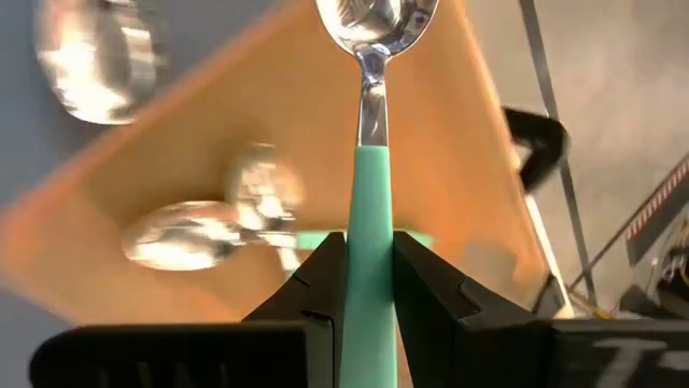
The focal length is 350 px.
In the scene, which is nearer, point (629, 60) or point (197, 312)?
point (197, 312)

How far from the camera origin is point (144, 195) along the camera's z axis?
0.578 ft

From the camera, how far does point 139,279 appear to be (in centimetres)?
18.8

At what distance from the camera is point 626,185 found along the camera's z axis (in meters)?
2.314

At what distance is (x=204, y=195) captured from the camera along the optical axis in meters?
0.190

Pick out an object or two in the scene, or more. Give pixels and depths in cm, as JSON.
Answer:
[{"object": "teal-handled spoon", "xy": [371, 129], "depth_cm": 10.9}]

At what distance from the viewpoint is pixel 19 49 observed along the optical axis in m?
0.138

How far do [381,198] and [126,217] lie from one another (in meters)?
0.142

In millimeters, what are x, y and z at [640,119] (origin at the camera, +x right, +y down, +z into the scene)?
(1834, -464, 2128)

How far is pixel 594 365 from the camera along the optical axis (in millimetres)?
35

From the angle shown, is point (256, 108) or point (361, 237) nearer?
point (361, 237)

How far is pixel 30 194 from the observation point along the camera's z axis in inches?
6.07

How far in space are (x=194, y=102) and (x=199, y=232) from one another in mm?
65

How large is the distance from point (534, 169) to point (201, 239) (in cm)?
24.6

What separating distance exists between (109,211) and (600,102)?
233.0 cm

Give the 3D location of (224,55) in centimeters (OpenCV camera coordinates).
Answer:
(-5.8, -6.9, 17.3)

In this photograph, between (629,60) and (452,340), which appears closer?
(452,340)

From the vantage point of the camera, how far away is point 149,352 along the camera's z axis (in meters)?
0.033
